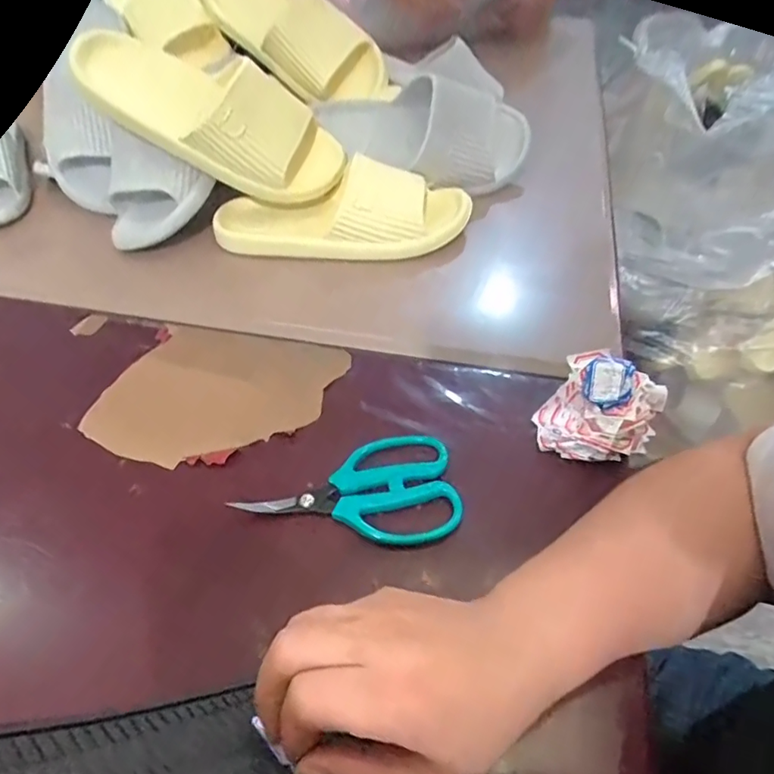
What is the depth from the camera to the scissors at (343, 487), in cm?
37.0
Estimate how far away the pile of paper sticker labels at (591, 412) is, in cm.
38.7
